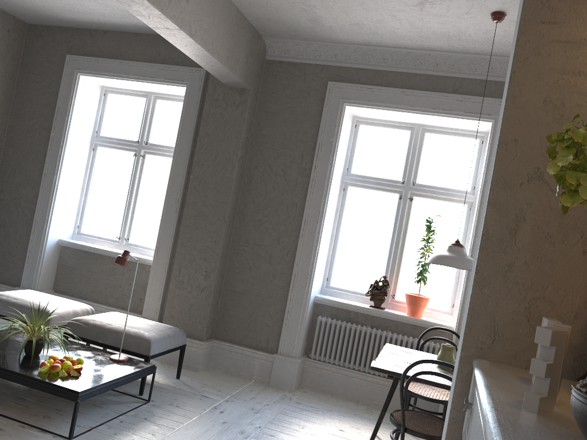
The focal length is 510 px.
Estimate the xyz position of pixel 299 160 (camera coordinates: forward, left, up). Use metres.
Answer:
(4.96, 0.16, 0.58)

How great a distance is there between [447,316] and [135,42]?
14.3 feet

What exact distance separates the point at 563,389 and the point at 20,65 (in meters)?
6.63

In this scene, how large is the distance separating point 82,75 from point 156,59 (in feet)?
3.09

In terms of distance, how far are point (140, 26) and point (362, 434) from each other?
4523 mm

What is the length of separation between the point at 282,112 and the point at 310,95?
12.8 inches

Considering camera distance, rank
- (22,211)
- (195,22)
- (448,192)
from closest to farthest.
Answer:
1. (195,22)
2. (448,192)
3. (22,211)

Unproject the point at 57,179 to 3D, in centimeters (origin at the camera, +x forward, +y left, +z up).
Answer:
(565, 287, 46)

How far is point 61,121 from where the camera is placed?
5.68 meters

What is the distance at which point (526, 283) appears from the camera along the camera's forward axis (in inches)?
47.9

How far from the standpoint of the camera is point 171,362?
491cm

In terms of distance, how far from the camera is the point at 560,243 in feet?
3.95

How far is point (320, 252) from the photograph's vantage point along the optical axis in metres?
4.88

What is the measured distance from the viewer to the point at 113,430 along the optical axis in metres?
3.32

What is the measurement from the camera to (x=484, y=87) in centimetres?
455

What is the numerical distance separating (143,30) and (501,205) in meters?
5.18

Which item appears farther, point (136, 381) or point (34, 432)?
point (136, 381)

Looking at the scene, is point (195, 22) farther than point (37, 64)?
No

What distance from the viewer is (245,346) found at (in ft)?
16.3

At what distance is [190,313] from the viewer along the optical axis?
4921 millimetres

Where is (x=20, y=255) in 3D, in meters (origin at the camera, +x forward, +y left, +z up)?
(5.73, 3.33, -0.40)

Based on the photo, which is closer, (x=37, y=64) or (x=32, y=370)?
(x=32, y=370)

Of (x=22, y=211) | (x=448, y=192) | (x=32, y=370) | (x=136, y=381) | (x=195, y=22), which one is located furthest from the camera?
(x=22, y=211)
